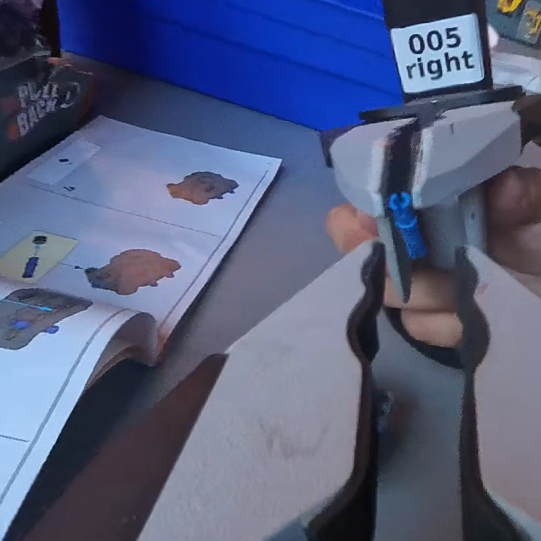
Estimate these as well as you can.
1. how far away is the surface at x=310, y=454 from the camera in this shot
Approximately 7.7 cm.
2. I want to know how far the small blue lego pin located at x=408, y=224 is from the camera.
Approximately 13.3 cm.
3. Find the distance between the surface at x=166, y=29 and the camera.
Approximately 46.3 cm.
